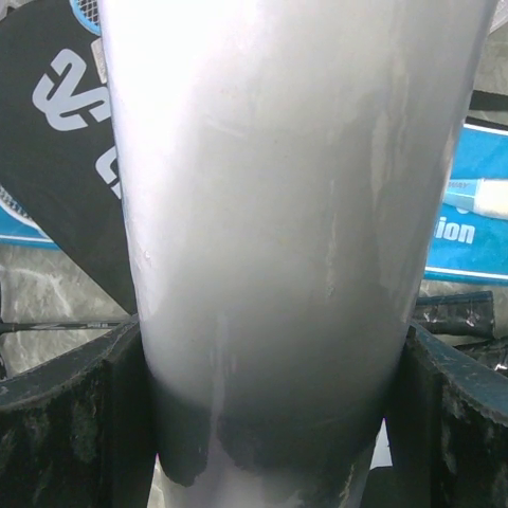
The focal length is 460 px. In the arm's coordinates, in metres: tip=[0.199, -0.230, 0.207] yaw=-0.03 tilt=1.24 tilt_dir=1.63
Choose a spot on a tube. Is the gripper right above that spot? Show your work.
Tube: at (294, 191)
Where the gripper would land: (278, 310)
Error right in the picture ≈ 0.028 m
Error up in the picture ≈ -0.002 m
Picture right, in the arm's axes = (cos(yaw), sin(yaw)) = (cos(-0.03), sin(-0.03)) = (1.000, -0.030)
Picture up, in the arm's axes = (-sin(yaw), cos(yaw)) = (0.030, 1.000)
Move = error right × picture right + error up × picture up = 0.028 × (1.000, -0.030) + (-0.002) × (0.030, 1.000) = (0.028, -0.003) m
New position = tip + move = (0.199, -0.230) + (0.028, -0.003) = (0.227, -0.233) m
Distance to move = √(0.028² + (-0.003)²) = 0.028 m
Lined up (within 0.02 m)? 0.028 ≥ 0.02, so no
